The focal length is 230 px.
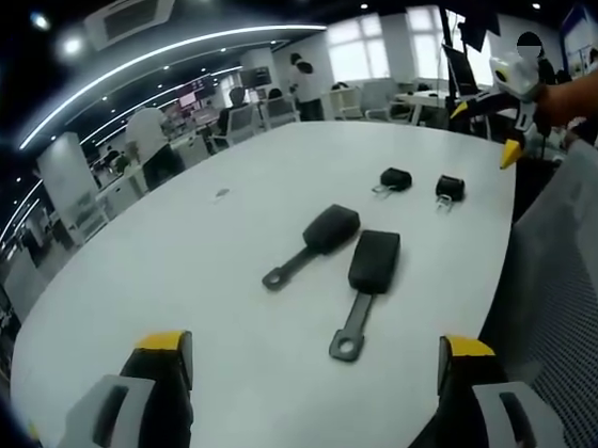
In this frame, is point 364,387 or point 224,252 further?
point 224,252

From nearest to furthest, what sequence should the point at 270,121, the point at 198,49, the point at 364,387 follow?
1. the point at 364,387
2. the point at 270,121
3. the point at 198,49

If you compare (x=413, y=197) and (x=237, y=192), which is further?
(x=237, y=192)

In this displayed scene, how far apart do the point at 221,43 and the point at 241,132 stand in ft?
12.368

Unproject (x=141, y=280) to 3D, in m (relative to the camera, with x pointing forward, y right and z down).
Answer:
(0.349, -0.302, 0.104)

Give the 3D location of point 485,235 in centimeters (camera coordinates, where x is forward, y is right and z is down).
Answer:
(24.7, 26.7, 1.5)

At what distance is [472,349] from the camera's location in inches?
2.64

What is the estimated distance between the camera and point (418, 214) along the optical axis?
32.1 centimetres

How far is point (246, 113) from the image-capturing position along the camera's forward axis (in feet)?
6.746

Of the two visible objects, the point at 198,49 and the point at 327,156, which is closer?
the point at 327,156

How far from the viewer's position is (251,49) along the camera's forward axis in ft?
15.054

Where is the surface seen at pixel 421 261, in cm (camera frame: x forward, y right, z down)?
(24.9, 15.0, 4.7)

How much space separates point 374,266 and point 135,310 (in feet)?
1.205

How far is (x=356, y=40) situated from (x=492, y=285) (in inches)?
202.12

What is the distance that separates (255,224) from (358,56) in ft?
16.038

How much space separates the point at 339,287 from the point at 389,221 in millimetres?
139

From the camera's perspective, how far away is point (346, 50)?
3.731 metres

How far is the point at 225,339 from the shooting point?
224 millimetres

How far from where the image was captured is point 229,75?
509.7cm

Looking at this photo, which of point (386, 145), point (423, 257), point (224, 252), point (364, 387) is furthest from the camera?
point (386, 145)

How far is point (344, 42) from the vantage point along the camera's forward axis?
3.641m

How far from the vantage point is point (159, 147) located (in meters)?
1.722

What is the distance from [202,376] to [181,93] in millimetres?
6043
